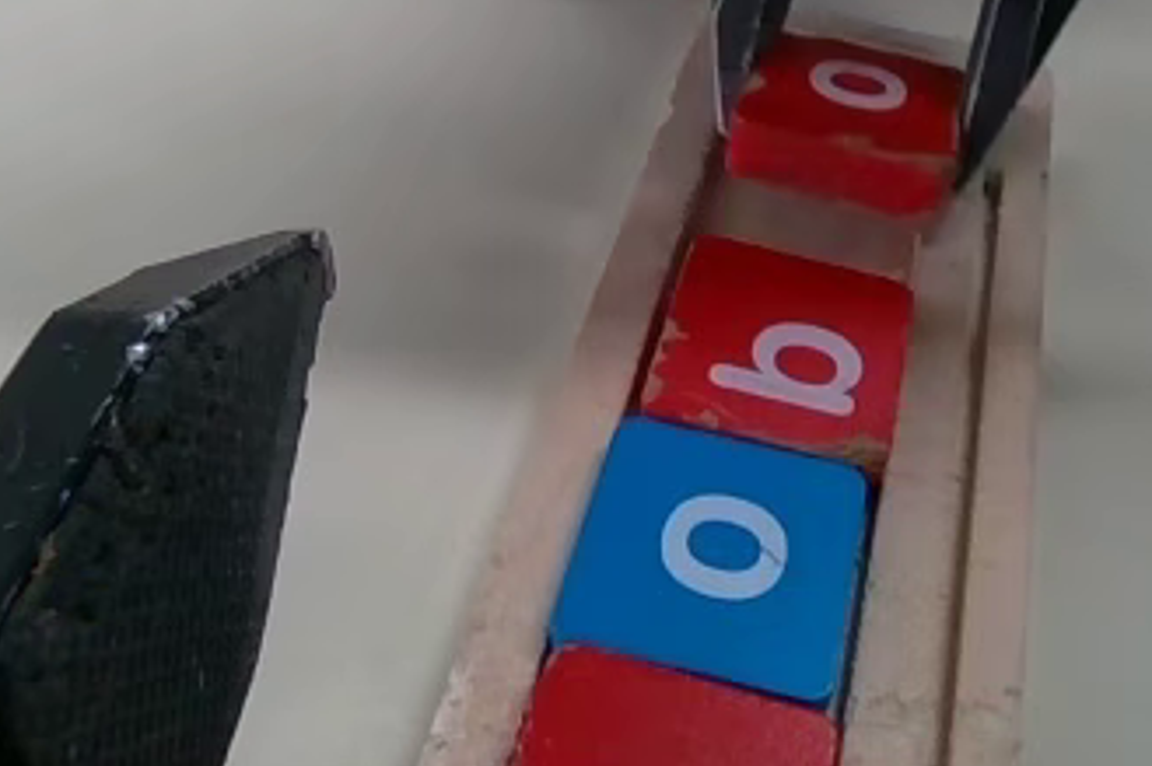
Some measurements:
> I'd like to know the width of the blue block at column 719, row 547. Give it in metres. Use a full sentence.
From the image, the width of the blue block at column 719, row 547 is estimated at 0.031 metres.
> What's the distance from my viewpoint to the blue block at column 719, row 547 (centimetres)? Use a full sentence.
The blue block at column 719, row 547 lies at roughly 15.6 centimetres from the camera.
